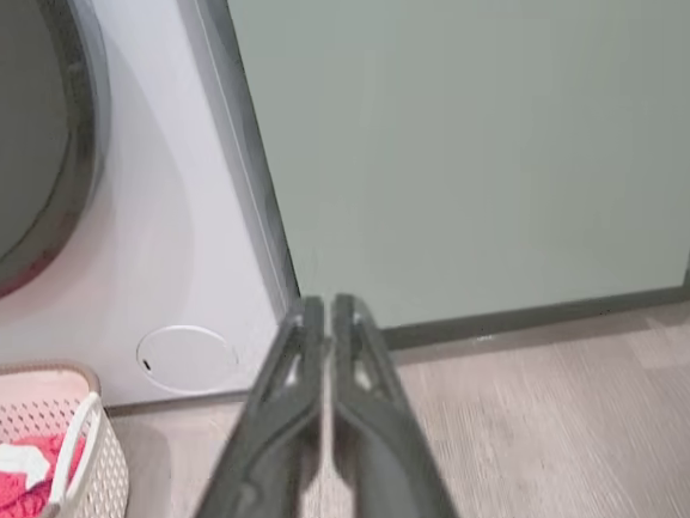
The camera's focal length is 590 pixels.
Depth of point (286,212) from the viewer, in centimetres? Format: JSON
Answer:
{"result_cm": 57.0}
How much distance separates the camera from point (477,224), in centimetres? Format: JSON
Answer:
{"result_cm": 59.0}
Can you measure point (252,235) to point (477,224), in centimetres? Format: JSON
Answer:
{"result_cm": 22.4}
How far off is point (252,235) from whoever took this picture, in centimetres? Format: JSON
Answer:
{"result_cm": 57.5}
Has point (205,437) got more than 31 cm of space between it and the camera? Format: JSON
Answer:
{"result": true}
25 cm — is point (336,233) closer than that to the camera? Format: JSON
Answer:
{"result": false}
